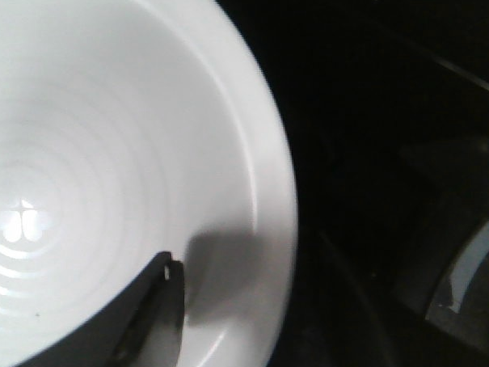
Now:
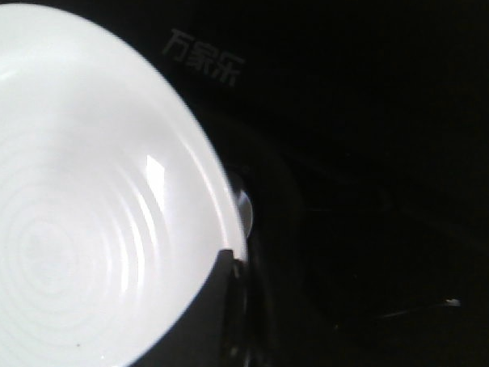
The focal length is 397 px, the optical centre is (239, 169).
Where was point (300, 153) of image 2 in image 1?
out of view
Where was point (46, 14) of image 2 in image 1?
out of view
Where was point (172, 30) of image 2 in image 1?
out of view
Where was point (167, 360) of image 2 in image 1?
on the gripper
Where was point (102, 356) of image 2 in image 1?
out of view
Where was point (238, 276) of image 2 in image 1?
on the gripper
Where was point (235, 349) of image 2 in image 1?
on the gripper
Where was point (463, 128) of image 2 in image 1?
out of view
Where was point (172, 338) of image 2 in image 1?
on the gripper
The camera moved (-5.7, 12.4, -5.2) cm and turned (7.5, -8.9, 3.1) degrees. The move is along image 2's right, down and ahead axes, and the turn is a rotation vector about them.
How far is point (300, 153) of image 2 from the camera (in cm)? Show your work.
Same point in image 1: out of view, so can't triangulate
Depth by eye ≈ 18.7 cm
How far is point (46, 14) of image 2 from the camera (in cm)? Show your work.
Same point in image 1: out of view, so can't triangulate
Depth by eye ≈ 14.3 cm
